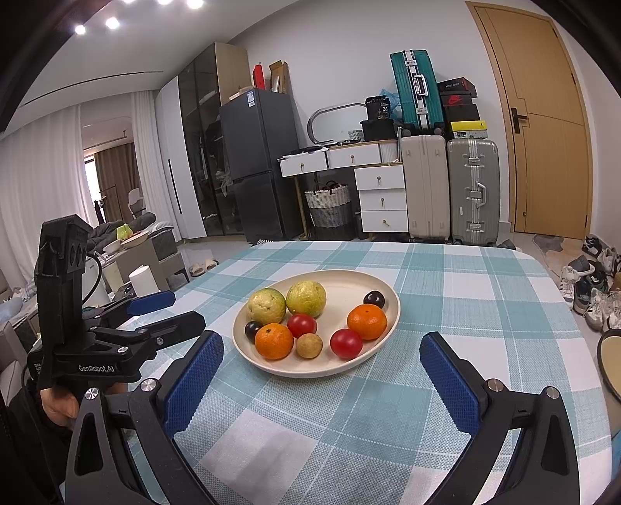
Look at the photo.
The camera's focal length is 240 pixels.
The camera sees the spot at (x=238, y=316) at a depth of 28.5 cm.
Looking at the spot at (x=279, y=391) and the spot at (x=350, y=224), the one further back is the spot at (x=350, y=224).
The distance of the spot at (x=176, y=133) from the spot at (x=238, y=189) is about 154.9 cm.
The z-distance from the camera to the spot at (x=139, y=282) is 54.1 cm.
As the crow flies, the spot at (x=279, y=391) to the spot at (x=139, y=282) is 59.9 cm.
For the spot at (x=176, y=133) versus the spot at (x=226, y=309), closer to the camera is the spot at (x=226, y=309).
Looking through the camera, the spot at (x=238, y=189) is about 217.0 cm away.
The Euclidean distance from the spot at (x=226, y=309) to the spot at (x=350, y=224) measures 171.6 cm.
